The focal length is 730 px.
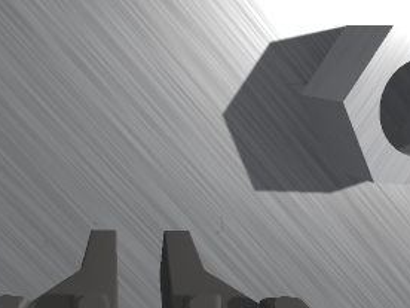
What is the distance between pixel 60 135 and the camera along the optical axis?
0.18 meters

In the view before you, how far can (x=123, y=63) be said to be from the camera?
0.590ft

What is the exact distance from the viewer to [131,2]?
0.584 ft

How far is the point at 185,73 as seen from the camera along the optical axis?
186 millimetres

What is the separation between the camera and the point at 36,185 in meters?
0.18

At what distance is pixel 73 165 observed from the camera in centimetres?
17.9

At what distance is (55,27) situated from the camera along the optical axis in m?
0.17

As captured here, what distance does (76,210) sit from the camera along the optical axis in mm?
182

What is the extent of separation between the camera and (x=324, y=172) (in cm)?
20.6
